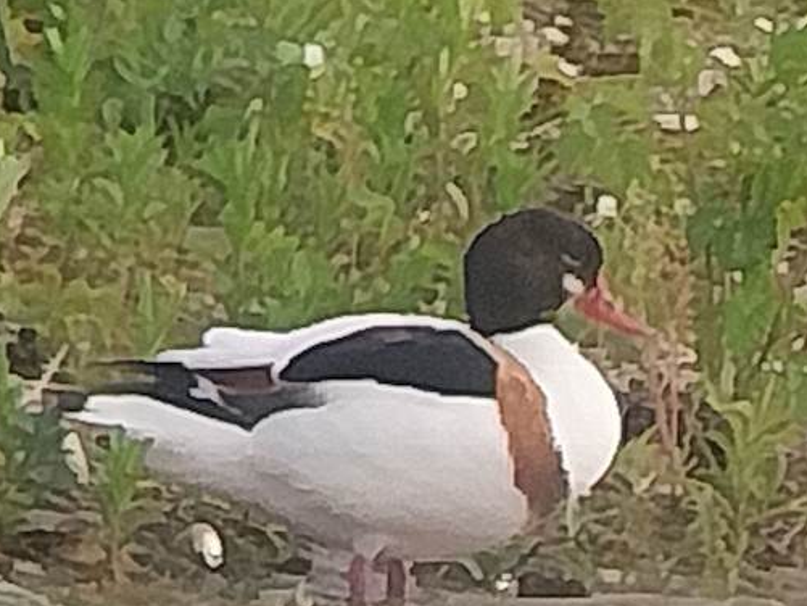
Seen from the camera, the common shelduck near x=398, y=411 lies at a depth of 310.6 centimeters.
